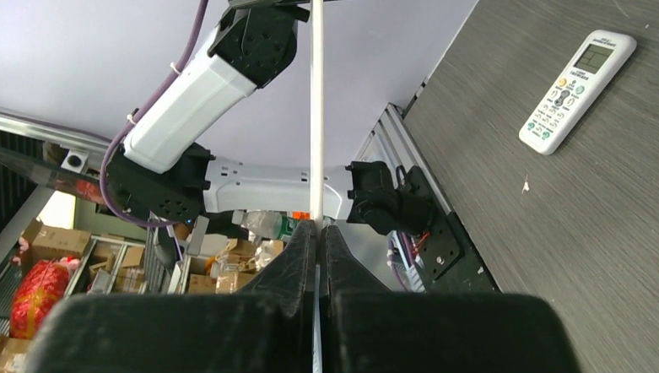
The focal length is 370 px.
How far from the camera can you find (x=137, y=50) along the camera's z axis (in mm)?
646

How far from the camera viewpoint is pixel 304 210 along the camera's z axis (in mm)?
504

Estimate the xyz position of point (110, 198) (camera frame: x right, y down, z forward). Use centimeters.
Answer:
(-26.7, 1.5, 44.0)

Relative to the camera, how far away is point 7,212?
366.2 cm

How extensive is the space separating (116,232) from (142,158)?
4276 mm

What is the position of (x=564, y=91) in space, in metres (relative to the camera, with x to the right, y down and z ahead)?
(0.251, -0.101, 0.386)

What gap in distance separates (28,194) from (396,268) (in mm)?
4653

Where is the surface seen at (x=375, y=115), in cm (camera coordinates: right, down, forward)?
(10.2, -16.0, 81.6)

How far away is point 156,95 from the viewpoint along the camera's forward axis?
385 millimetres

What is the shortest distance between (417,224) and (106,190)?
1.362ft

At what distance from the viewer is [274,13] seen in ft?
0.942

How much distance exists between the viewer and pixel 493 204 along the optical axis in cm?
46.5

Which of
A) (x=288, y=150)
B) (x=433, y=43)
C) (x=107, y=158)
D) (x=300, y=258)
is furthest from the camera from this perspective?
(x=288, y=150)

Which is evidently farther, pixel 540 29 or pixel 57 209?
pixel 57 209

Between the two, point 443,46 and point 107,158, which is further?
point 443,46

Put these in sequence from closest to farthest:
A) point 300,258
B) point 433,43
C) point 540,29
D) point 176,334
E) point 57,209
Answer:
point 176,334 → point 300,258 → point 540,29 → point 433,43 → point 57,209

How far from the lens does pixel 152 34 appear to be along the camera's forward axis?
632mm

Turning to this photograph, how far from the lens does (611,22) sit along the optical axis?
0.381 meters

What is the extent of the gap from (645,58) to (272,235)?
0.749 metres

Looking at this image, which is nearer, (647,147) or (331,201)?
(647,147)

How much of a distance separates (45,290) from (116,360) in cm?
455.5

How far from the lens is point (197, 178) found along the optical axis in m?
0.460

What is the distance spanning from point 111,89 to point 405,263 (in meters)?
0.626
